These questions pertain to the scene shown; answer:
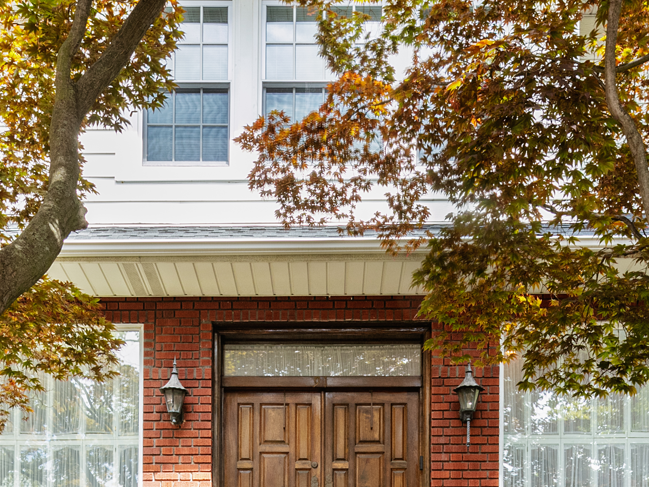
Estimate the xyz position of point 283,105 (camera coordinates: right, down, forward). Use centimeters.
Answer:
(-41, -135, 1096)

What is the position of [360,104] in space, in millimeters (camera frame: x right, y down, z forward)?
(219, -839, 6762)

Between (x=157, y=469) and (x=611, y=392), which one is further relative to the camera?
(x=157, y=469)

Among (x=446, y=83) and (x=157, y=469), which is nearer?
(x=446, y=83)

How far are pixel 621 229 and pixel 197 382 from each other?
16.6 feet

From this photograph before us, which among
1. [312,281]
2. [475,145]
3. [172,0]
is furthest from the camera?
[312,281]

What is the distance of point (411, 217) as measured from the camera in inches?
274

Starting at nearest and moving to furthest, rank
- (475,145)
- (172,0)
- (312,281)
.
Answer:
(475,145), (172,0), (312,281)

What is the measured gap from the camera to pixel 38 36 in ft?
21.9

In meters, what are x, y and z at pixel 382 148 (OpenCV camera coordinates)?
(0.37, -0.59, 6.93)

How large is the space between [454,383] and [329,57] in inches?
151

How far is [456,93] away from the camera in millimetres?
6096

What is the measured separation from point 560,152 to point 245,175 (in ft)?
16.2

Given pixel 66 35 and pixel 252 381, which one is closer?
pixel 66 35

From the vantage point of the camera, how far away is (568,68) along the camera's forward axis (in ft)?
19.1

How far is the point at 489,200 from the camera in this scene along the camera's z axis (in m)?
6.10

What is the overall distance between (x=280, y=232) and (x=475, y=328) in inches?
134

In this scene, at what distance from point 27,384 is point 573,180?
15.3 ft

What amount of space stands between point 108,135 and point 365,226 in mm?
4313

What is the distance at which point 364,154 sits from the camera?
267 inches

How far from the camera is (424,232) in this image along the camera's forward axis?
28.0 feet

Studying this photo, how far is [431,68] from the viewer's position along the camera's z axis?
6.43 meters

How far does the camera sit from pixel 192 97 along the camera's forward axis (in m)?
10.9
